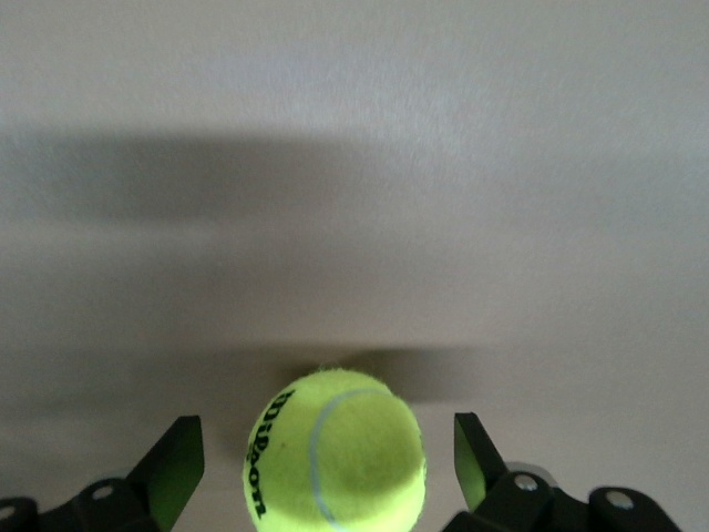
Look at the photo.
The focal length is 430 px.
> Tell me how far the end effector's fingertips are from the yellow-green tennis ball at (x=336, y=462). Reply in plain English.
The straight-line distance between the gripper tips and the yellow-green tennis ball at (x=336, y=462) is 3.3 centimeters.
